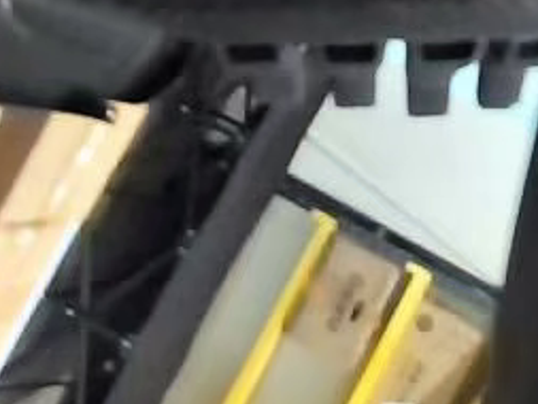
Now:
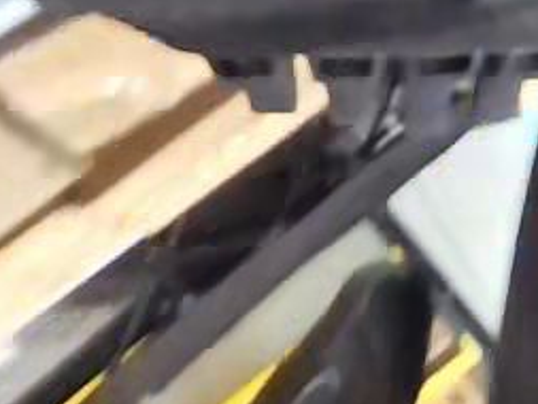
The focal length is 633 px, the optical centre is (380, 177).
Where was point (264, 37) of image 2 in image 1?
on the gripper
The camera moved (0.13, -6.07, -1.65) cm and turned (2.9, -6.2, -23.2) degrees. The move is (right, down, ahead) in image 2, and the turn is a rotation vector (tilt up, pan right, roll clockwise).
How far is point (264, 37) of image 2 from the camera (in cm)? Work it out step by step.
Same point in image 1: it moves with the camera, so can't triangulate
Depth ≈ 7.3 cm
